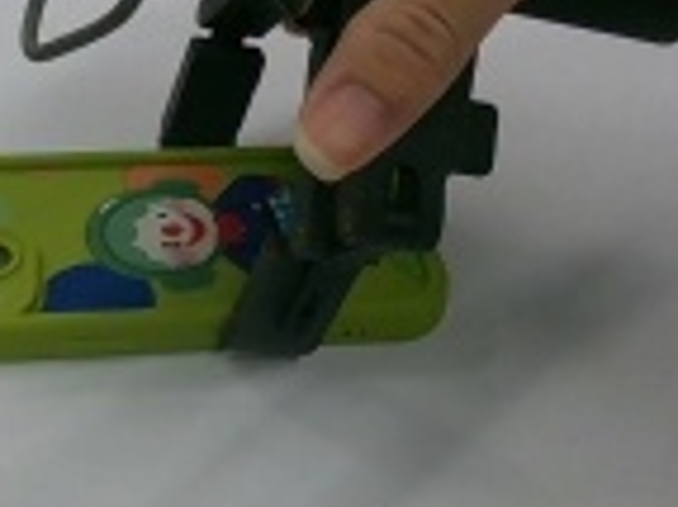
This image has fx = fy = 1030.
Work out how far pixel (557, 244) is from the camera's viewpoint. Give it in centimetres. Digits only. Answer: 32.6
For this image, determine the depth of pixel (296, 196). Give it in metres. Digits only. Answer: 0.240
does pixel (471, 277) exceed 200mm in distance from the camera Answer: Yes
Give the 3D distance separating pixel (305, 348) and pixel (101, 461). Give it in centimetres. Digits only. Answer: 6.0
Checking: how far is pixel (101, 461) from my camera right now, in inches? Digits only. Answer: 9.4
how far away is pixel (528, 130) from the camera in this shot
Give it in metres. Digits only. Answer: 0.375
